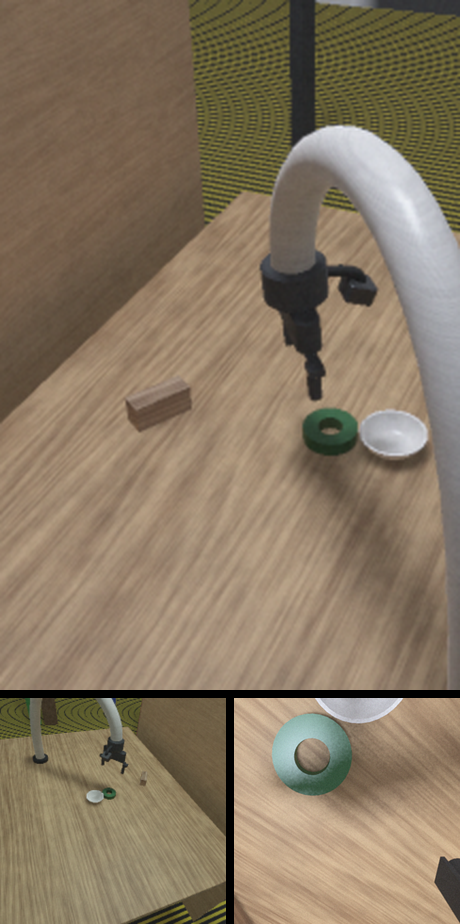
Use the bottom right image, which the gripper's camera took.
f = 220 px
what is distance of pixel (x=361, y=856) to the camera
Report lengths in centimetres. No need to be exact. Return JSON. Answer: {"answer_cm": 25}
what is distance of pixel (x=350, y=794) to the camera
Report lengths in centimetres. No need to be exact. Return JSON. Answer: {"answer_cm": 23}
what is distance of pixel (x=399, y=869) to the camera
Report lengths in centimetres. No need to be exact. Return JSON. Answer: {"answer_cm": 26}
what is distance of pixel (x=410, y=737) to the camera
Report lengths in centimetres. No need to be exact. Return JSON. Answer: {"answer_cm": 21}
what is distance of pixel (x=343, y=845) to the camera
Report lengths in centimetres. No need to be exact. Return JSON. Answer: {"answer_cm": 25}
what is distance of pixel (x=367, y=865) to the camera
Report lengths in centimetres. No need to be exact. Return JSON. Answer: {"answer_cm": 26}
